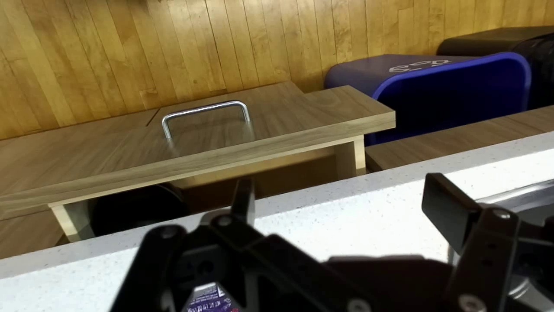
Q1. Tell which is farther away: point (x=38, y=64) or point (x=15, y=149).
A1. point (x=38, y=64)

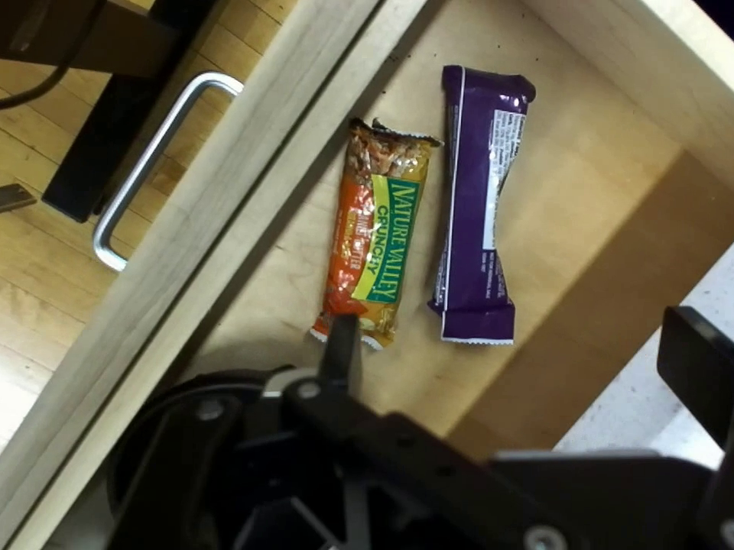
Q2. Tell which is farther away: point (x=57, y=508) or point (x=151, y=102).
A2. point (x=151, y=102)

